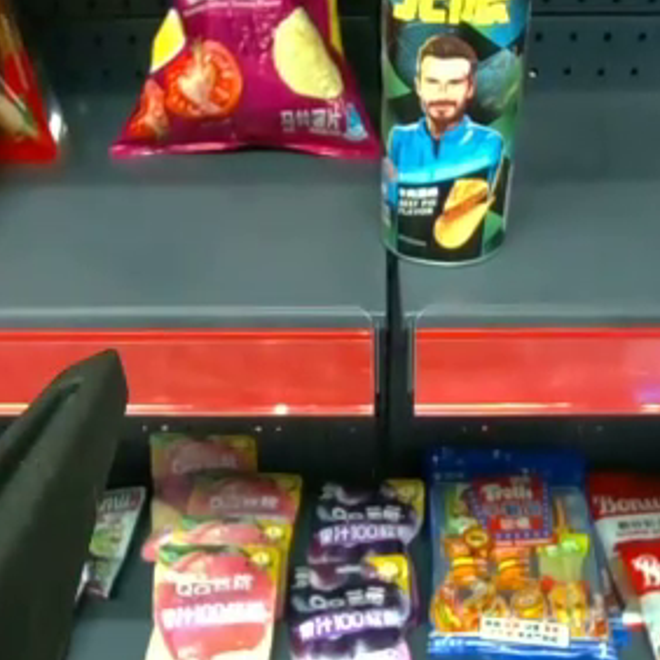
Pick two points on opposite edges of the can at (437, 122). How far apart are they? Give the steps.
Physical size ≈ 6.0 cm
Opposite edges: (382, 122), (516, 122)
Apparent size = 516 - 382 = 134 px
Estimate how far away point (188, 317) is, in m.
0.344
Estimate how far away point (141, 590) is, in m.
0.713
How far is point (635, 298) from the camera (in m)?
0.352
